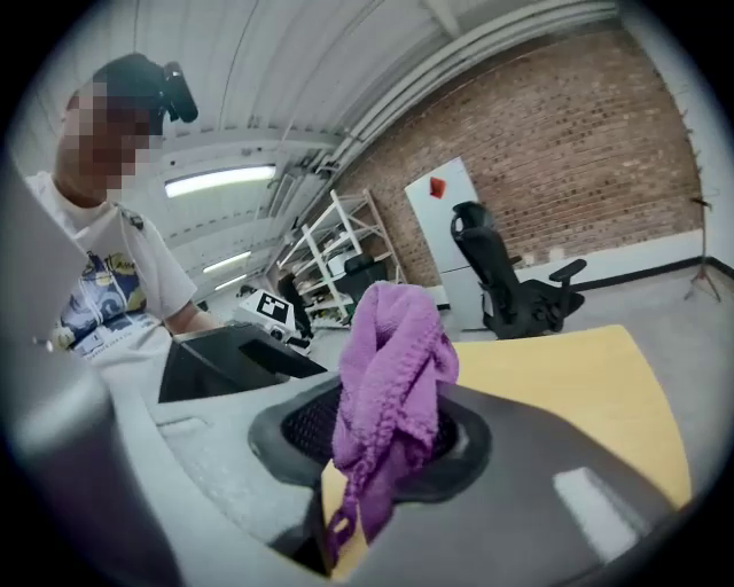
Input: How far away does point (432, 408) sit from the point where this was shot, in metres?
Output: 0.07 meters
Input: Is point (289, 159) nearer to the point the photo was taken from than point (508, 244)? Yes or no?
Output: no
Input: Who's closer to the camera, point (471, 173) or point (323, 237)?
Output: point (471, 173)
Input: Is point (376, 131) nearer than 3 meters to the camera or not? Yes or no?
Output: yes
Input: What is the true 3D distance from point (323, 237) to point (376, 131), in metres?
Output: 2.06 meters
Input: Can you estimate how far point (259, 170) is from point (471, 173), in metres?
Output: 2.15 meters
